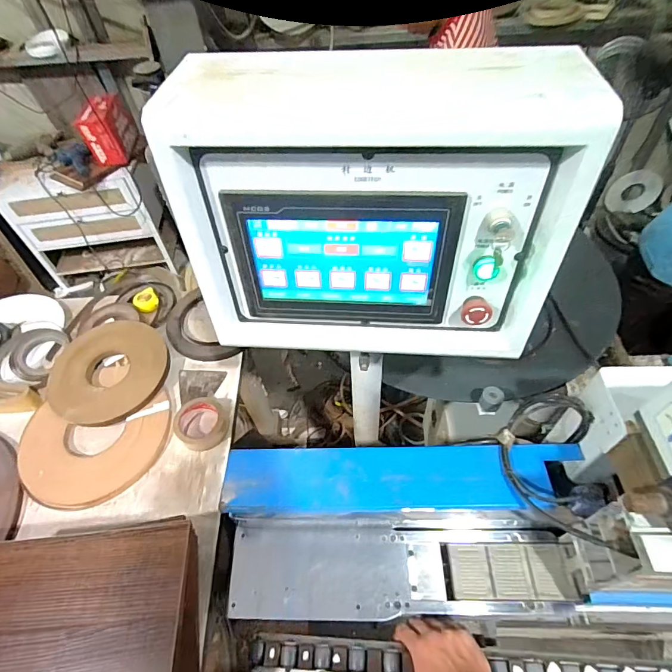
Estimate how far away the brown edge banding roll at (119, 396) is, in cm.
92.8
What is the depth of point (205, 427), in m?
0.822
